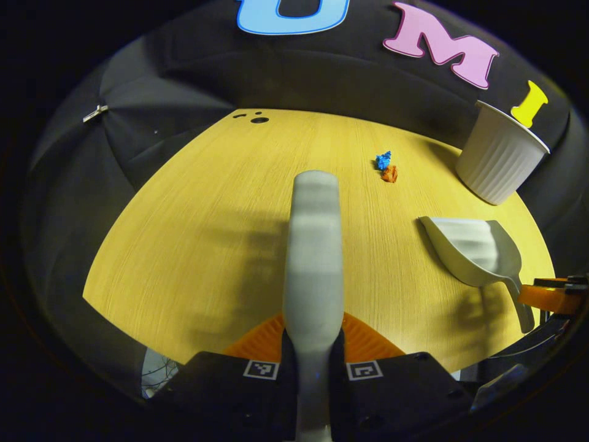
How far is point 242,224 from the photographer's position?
0.26m

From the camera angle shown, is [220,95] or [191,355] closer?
[191,355]

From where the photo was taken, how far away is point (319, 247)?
0.12 m

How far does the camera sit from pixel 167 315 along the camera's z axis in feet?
0.58

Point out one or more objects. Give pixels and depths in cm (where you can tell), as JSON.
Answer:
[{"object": "small broom", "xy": [313, 258], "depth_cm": 11.4}, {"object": "white ribbed garbage bin", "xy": [499, 162]}, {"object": "orange crumpled scrap", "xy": [389, 175], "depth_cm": 32.7}, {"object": "dustpan", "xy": [471, 252], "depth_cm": 22.2}, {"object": "wooden desktop", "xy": [194, 233], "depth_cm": 25.1}]

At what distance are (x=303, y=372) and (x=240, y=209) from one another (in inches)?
9.62

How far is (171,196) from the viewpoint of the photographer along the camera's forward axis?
0.30m

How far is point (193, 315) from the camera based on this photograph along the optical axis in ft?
0.59

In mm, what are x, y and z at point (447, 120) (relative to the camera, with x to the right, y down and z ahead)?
(494, -386, 416)

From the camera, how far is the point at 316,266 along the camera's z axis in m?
0.11

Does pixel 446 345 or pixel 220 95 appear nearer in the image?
pixel 446 345

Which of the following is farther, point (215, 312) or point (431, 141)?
point (431, 141)

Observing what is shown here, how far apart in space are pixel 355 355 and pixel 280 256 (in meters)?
0.17

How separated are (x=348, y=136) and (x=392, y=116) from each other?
0.23 meters

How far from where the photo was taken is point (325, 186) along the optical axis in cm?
13.8

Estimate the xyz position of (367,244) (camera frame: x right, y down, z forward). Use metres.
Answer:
(0.097, 0.035, 0.247)

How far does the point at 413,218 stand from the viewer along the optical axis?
0.904ft

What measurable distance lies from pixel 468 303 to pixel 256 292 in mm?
302
